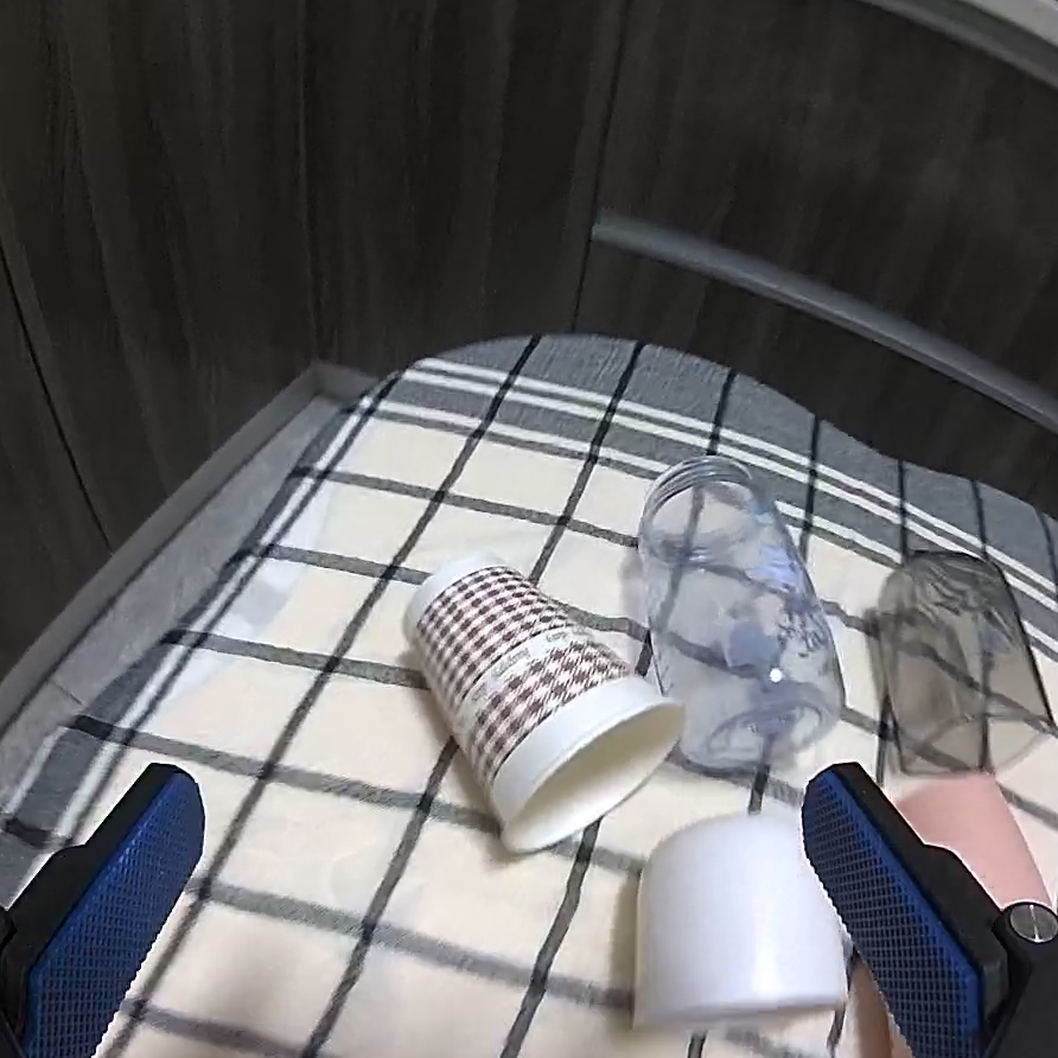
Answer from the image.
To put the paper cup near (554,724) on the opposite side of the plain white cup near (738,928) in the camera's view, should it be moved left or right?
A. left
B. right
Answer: B
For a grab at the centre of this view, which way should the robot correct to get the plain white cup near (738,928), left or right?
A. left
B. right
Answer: B
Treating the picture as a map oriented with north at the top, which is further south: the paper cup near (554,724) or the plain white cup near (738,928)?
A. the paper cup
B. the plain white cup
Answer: B
